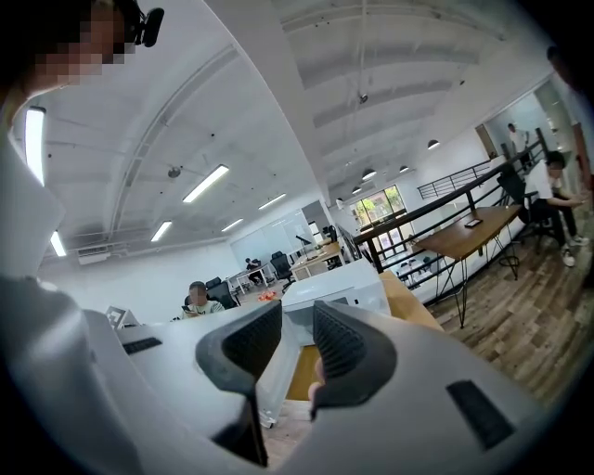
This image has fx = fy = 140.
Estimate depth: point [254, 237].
I'd estimate 584.6 cm.
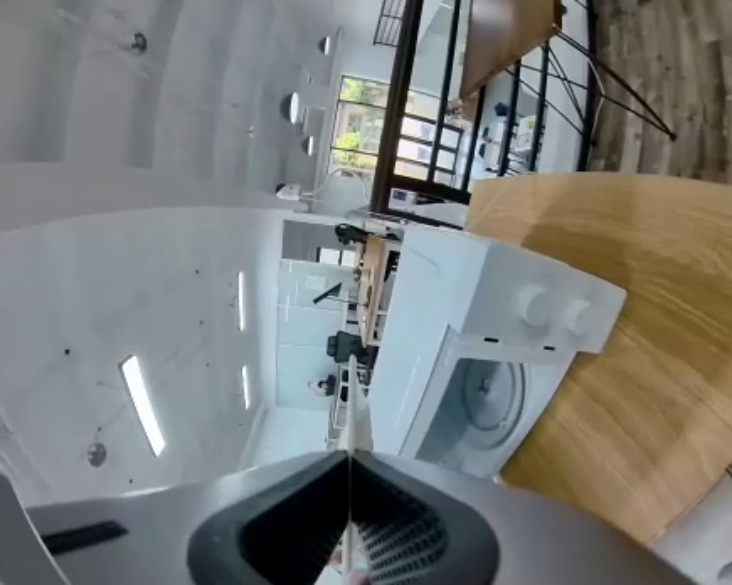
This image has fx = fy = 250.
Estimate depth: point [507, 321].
I'd estimate 24.8 cm.
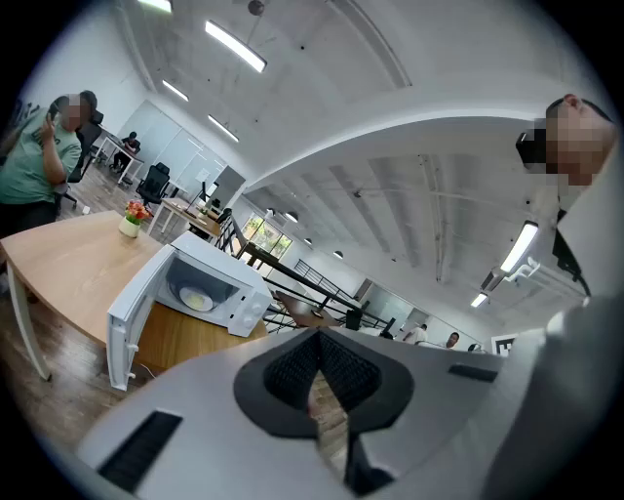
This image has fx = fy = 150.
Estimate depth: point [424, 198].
I'd estimate 234.8 cm.
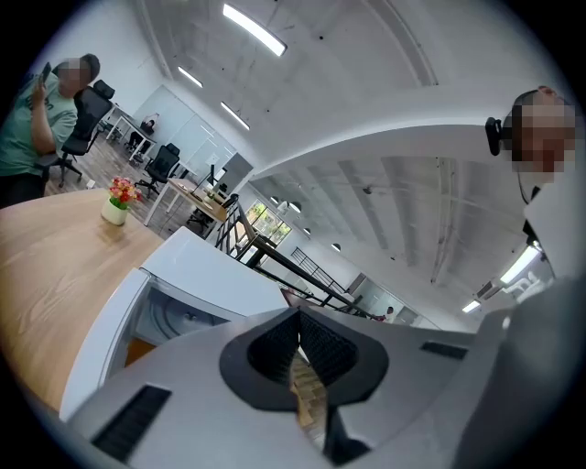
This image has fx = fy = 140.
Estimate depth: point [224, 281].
I'd estimate 32.6 cm.
